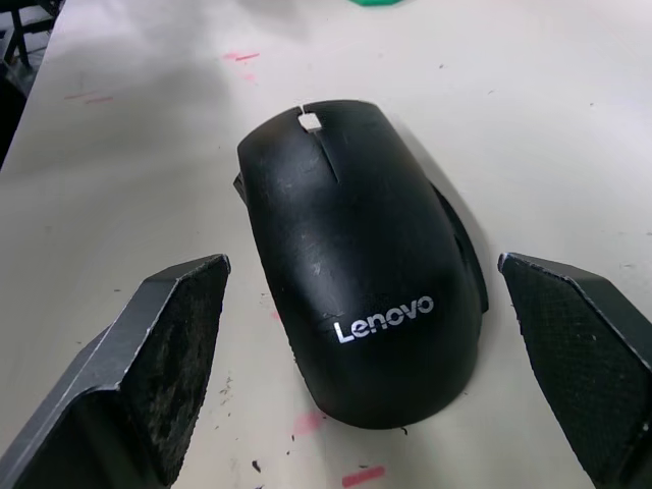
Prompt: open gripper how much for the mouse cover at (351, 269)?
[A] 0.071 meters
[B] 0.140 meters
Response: [A]

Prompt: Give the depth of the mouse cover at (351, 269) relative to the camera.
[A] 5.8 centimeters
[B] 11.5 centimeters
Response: [B]

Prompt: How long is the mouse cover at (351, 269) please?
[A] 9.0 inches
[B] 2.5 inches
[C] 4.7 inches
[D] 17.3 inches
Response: [C]

